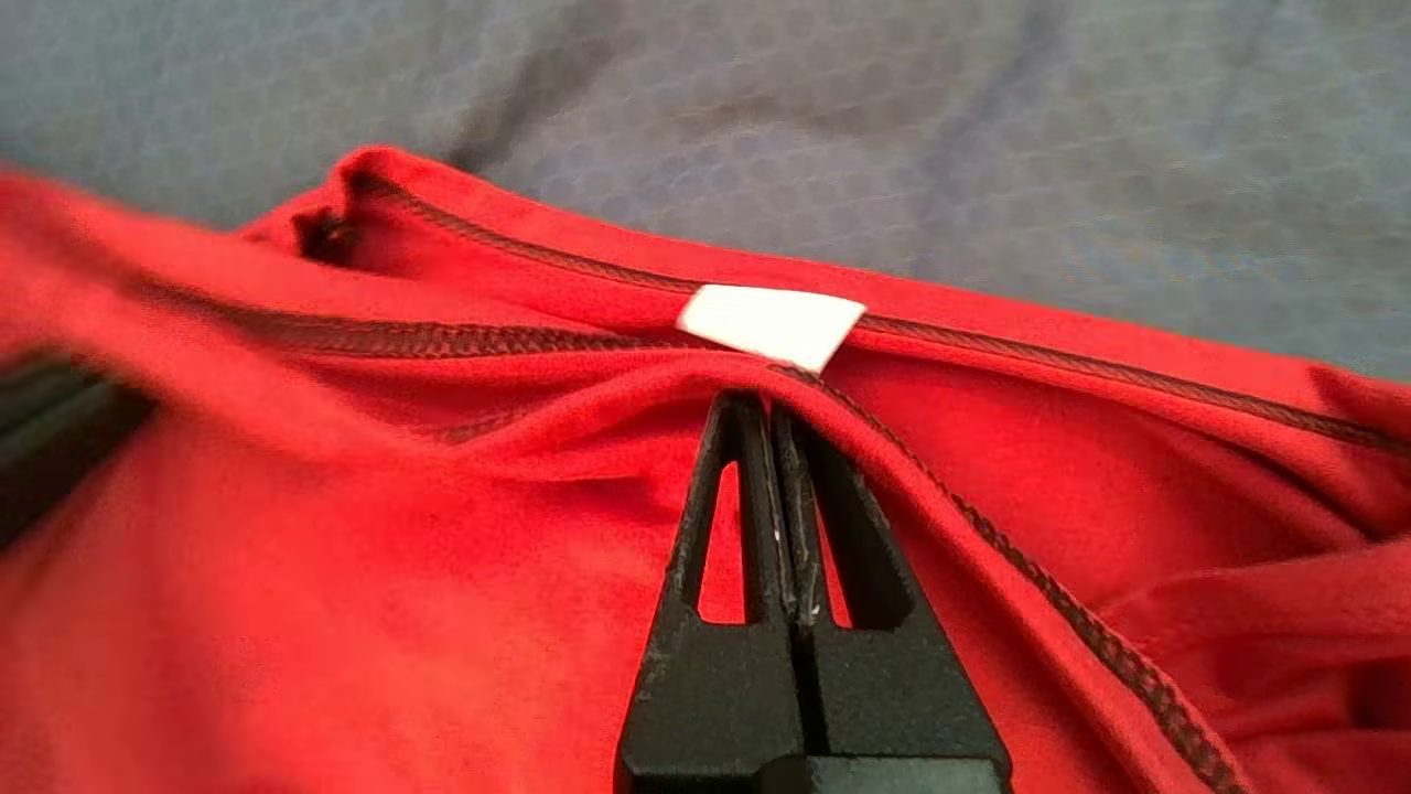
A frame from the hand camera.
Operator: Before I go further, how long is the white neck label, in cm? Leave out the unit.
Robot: 2.7
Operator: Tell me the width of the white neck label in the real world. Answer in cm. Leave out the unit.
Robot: 1.2
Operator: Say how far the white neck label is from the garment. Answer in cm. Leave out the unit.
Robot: 9.2
